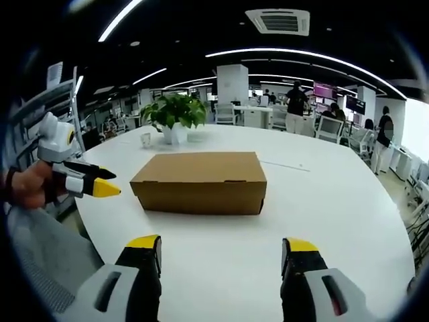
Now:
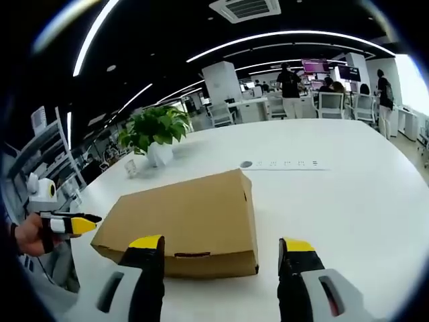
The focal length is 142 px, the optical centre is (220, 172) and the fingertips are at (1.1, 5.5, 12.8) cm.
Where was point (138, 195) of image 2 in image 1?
[173, 155]
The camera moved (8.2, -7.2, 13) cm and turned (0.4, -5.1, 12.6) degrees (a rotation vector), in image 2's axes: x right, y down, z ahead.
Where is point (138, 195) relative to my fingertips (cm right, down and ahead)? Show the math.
In image 1: (173, 155)
Lens distortion: too large to triangulate
Depth by eye ≈ 26.5 cm
Right of the camera ≈ -17.7 cm
Down from the camera ≈ 4.9 cm
From the fingertips = (right, down, depth) − fingertips = (-17.7, 4.9, 26.5) − (1.1, 5.5, 12.8) = (-18.8, -0.6, 13.7) cm
If I closed now, would that point be between the fingertips? no
